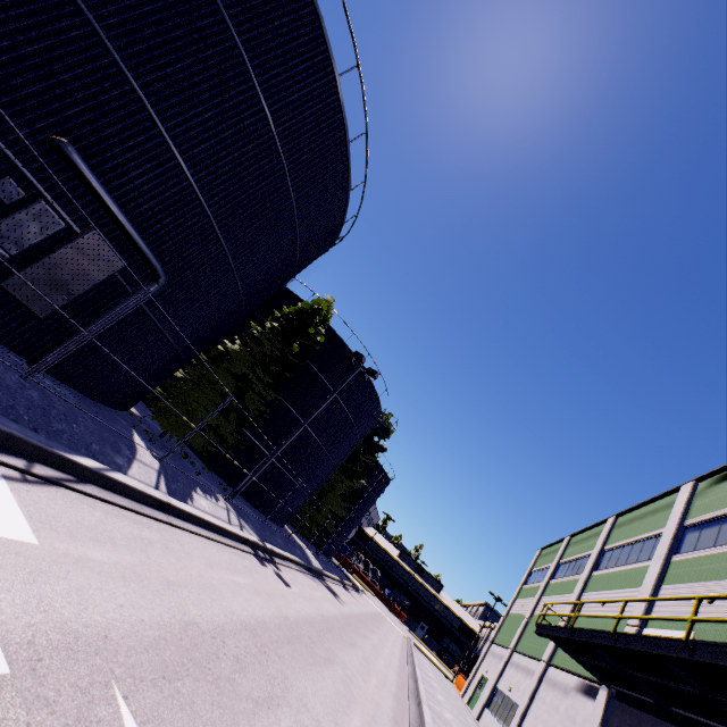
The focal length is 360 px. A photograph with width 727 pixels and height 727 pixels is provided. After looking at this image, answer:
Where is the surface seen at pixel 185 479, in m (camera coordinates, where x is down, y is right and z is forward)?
(4.19, -6.40, 13.08)

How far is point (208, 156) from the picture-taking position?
10.1 metres

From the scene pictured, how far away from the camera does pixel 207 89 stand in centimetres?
953

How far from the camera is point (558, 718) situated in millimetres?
16312

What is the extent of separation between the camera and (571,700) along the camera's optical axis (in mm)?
16188

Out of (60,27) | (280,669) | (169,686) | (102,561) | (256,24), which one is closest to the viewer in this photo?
(169,686)

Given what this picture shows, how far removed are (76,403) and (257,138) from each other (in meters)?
9.07

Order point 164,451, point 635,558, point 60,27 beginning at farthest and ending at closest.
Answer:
point 635,558
point 164,451
point 60,27

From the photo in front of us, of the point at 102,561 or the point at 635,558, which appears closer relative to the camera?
the point at 102,561

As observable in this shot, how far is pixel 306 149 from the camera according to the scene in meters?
12.3

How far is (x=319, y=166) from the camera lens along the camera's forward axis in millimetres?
13180

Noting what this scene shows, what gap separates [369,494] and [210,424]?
3329cm

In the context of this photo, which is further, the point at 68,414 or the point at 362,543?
the point at 362,543

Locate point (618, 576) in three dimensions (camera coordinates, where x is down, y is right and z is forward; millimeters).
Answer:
(11197, 13406, 19109)

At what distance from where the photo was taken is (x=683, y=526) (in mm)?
16391

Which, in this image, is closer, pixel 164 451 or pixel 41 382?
pixel 41 382

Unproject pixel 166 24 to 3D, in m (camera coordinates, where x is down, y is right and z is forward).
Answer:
(-8.06, -4.68, 8.64)

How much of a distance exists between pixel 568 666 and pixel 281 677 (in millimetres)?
19571

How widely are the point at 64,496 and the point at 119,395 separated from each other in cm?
847

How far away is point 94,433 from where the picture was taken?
355 inches

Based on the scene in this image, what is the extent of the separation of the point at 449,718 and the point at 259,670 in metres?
18.5

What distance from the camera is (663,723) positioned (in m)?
11.0

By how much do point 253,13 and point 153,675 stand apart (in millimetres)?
14025
